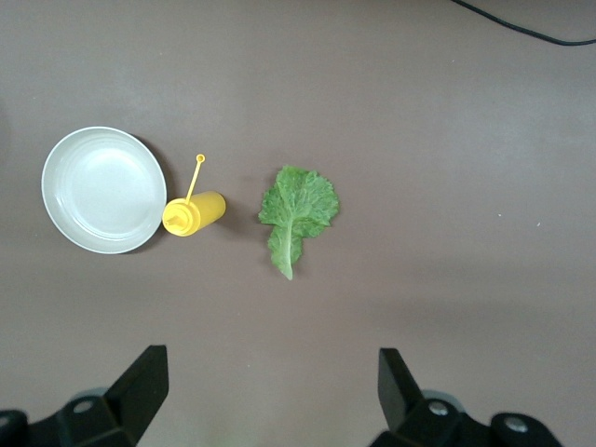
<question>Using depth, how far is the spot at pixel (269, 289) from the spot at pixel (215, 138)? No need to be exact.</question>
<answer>261 mm</answer>
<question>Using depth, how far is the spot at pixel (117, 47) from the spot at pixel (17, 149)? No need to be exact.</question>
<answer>235 mm</answer>
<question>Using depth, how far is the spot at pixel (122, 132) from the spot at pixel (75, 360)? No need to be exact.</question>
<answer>415 mm</answer>
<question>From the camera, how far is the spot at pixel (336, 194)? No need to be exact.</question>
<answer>577 mm</answer>
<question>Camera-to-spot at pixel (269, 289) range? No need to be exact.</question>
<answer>607 mm</answer>
